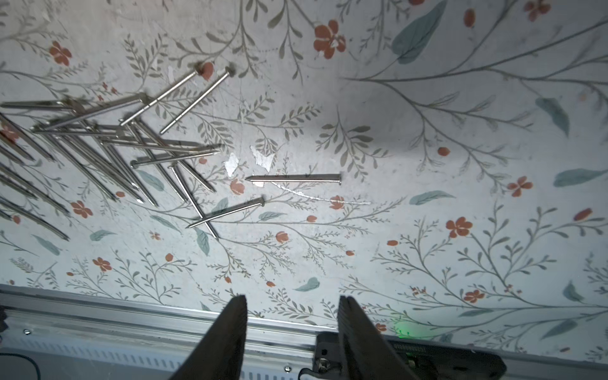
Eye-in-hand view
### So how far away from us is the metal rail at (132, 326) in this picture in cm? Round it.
Around 27 cm

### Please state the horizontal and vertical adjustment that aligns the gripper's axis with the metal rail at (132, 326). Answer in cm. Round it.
Left by 21 cm and down by 18 cm

